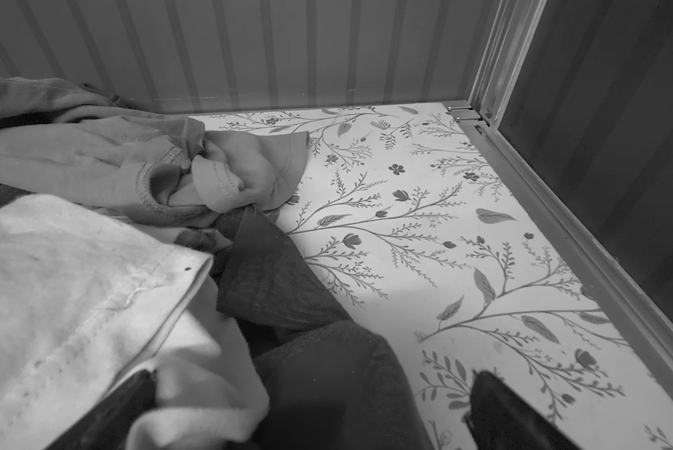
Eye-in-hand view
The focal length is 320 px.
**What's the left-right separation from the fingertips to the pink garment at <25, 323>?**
In the left-right direction, the pink garment at <25, 323> is displaced from the claw by 8.7 cm to the left.

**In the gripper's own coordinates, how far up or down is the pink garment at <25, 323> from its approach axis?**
In the eye-in-hand camera, the up/down gap between the gripper's aim and the pink garment at <25, 323> is 1.4 cm up.

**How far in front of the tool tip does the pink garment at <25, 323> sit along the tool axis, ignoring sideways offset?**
Moving straight along its axis, the tool tip reaches the level of the pink garment at <25, 323> after 1.1 cm.

